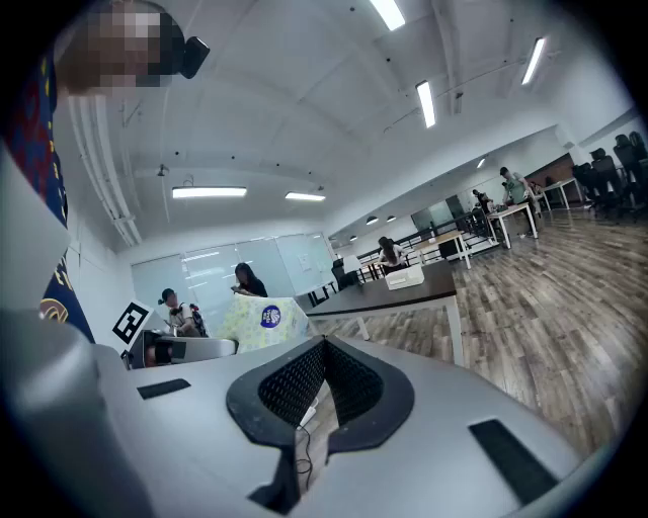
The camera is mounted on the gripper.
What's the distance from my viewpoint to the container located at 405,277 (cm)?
94.4 centimeters
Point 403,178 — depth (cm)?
345.4 centimeters
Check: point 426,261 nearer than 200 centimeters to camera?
no
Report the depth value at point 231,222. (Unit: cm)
322.0 centimeters
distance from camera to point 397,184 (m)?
3.577 meters
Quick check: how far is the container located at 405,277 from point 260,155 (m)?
3.311 meters
